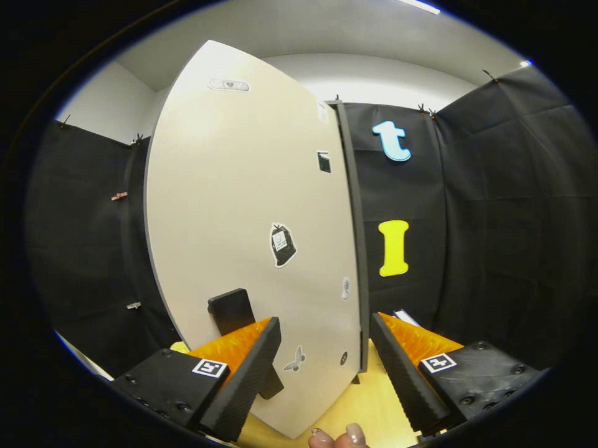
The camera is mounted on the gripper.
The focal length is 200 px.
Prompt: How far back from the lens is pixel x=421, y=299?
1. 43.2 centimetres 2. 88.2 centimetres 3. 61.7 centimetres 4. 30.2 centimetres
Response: 2. 88.2 centimetres

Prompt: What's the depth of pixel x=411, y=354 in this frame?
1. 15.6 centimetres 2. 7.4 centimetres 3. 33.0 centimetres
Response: 2. 7.4 centimetres

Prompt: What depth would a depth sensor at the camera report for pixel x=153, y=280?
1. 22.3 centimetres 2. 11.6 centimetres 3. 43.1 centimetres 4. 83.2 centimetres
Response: 4. 83.2 centimetres

